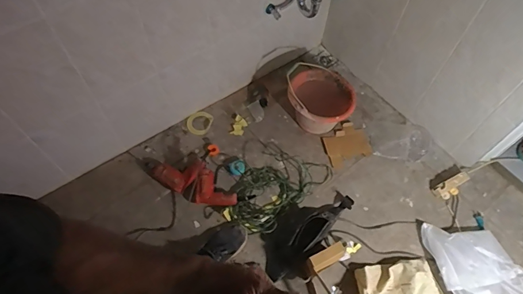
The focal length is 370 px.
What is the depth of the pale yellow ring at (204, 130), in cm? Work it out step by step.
Opposite edges: (186, 120), (213, 120)
Actual size ≈ 12.3 cm
Apparent size = 213 − 186 = 27 px
Depth = focal length × actual size ÷ apparent size = 370 × 12.3 ÷ 27 = 168.6 cm
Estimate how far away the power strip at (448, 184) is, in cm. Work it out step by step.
Opposite edges: (436, 196), (466, 172)
Actual size ≈ 16.0 cm
Apparent size = √((466 − 436)² + (196 − 172)²) = 38 px
Depth = focal length × actual size ÷ apparent size = 370 × 16.0 ÷ 38 = 155.8 cm
